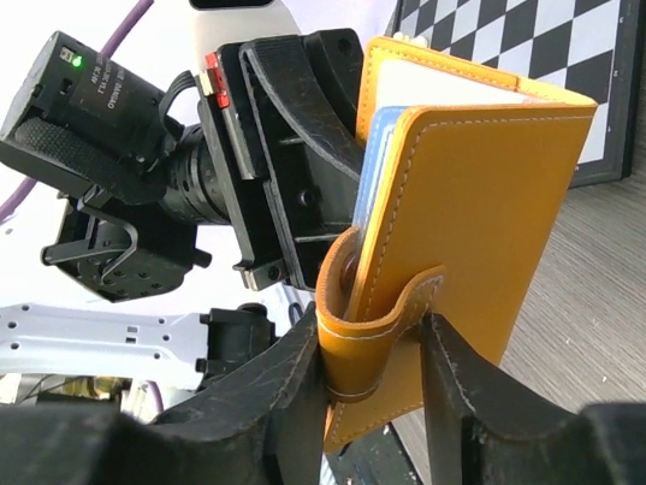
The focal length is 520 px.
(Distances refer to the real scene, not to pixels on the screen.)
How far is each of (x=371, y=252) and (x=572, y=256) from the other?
254 millimetres

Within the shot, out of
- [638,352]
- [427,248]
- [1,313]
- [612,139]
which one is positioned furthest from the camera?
[1,313]

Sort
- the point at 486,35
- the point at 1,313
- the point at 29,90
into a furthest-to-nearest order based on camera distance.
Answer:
1. the point at 1,313
2. the point at 486,35
3. the point at 29,90

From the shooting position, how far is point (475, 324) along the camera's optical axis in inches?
6.03

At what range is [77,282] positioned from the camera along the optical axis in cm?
33.6

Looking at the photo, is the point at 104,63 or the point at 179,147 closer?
the point at 104,63

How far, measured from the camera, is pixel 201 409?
0.077m

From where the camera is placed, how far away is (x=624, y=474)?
2.9cm

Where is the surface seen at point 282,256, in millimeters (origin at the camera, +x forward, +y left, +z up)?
(225, 17, -6)

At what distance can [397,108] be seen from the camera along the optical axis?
114mm

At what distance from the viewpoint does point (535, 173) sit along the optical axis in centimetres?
12.9

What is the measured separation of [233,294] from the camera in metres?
0.880

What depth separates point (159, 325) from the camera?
1.660 feet

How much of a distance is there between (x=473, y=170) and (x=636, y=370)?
218mm

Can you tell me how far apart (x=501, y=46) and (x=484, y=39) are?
0.097ft

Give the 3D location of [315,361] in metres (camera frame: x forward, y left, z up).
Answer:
(0.110, 0.001, -0.025)

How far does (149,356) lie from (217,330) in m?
0.065

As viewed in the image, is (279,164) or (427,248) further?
(279,164)

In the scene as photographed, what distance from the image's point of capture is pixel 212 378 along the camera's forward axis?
0.499m

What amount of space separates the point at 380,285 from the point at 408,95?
0.264ft

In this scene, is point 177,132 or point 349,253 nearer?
point 349,253

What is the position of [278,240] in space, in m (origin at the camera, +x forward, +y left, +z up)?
(0.224, 0.018, 0.001)

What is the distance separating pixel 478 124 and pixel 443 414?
65 millimetres
